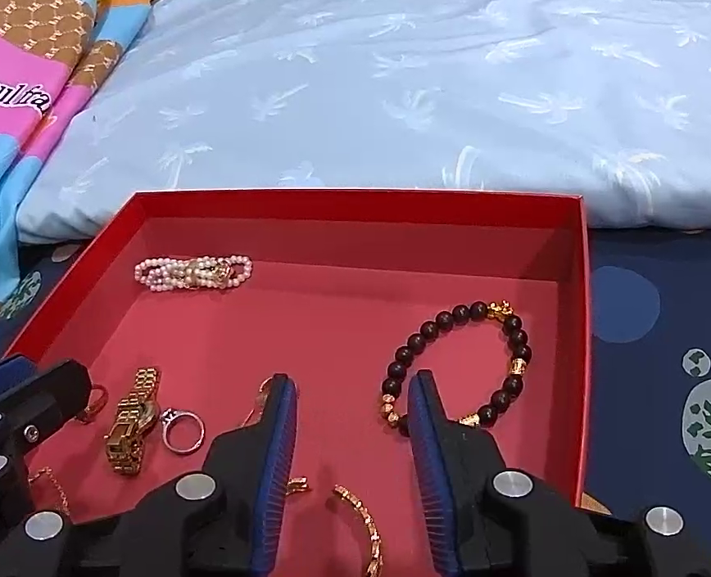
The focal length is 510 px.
farther from camera (pixel x=464, y=348 vs pixel x=483, y=10) ... pixel x=483, y=10
pixel x=242, y=64 range from camera ... 402 mm
pixel x=328, y=337 depth from viewpoint ... 231 mm
pixel x=74, y=171-pixel x=457, y=200 closer to camera ... pixel x=457, y=200
estimated depth of pixel x=105, y=137 ... 366 mm
estimated 3D distance, pixel x=105, y=137 to pixel x=328, y=337 ... 275 mm
est. distance pixel x=74, y=171 to pixel x=457, y=200 ... 292 mm
